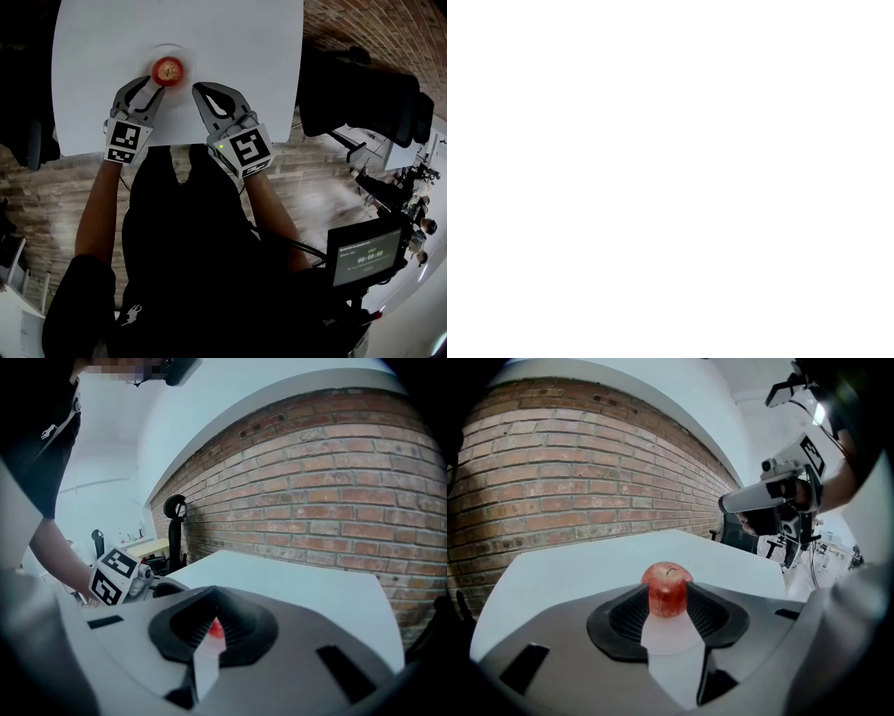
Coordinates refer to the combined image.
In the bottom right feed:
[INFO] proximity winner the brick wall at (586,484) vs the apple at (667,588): The apple.
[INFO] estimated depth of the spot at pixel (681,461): 595 millimetres.
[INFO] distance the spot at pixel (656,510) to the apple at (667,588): 499 millimetres.
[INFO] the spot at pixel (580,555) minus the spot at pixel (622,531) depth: -191 millimetres.
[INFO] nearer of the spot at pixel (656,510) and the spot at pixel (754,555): The spot at pixel (754,555).
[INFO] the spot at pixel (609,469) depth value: 345 millimetres.
